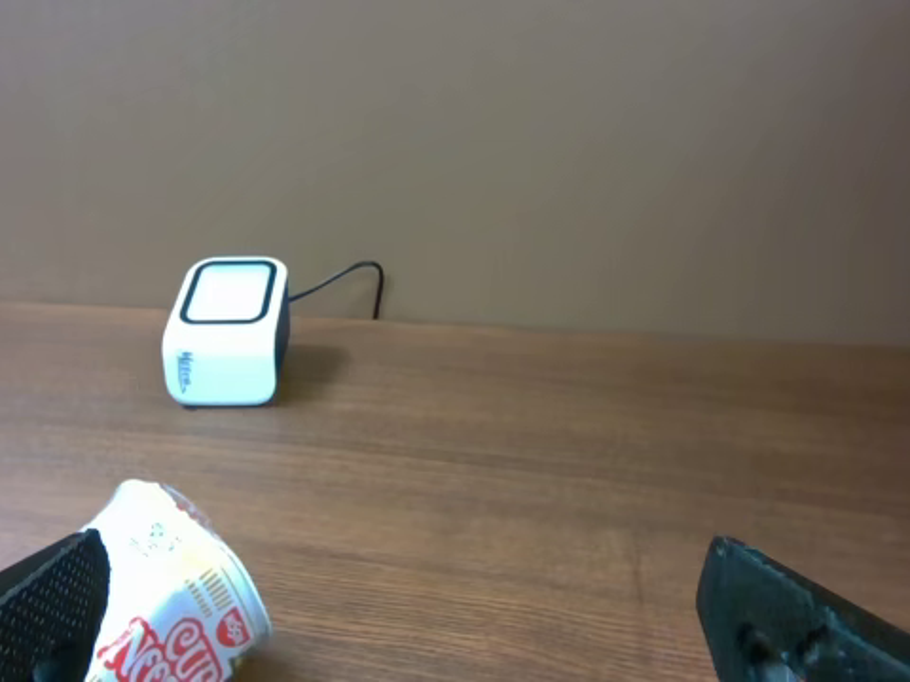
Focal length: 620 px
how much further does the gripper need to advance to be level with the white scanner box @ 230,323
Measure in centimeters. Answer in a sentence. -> The forward distance from the fingertips along the gripper's axis to the white scanner box @ 230,323 is 37.6 centimeters.
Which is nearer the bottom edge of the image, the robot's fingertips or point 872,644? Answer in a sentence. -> Point 872,644 is nearer the bottom of the image than the robot's fingertips.
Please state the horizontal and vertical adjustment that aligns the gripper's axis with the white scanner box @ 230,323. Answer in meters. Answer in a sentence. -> To line the gripper up with the white scanner box @ 230,323 in its own frame, it should move 0.140 meters left and 0.120 meters down.
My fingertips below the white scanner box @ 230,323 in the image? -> Yes.
